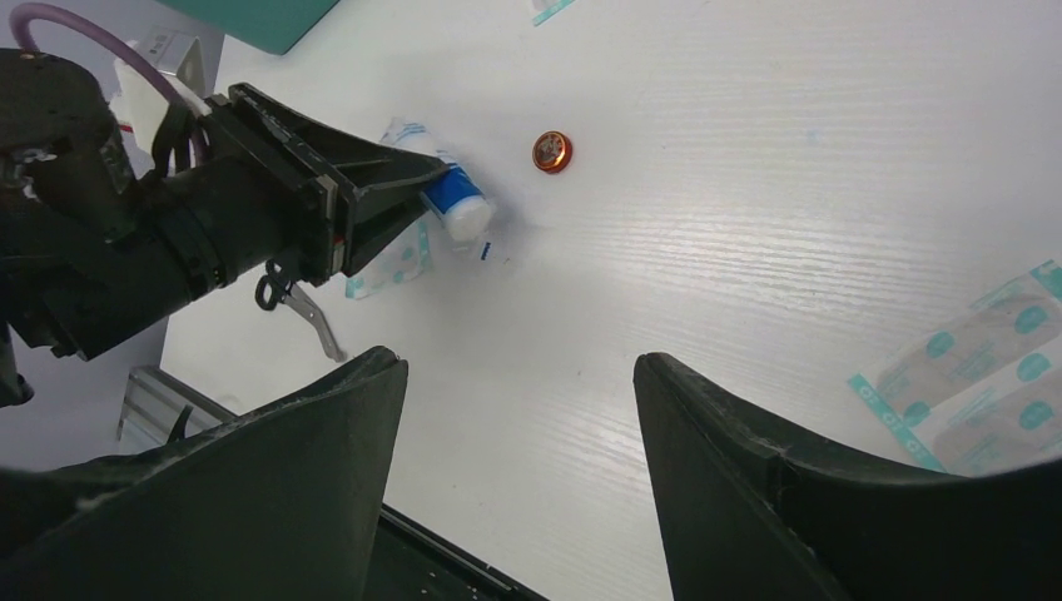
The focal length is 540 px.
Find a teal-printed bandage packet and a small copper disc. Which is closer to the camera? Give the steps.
Teal-printed bandage packet: at (961, 393), depth ≈ 22.5 cm
Small copper disc: at (551, 155), depth ≈ 34.1 cm
Comparison: 22.5 < 34.1
Closer: teal-printed bandage packet
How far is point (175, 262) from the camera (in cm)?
24.2
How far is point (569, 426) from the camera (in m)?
0.324
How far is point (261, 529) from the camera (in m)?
0.072
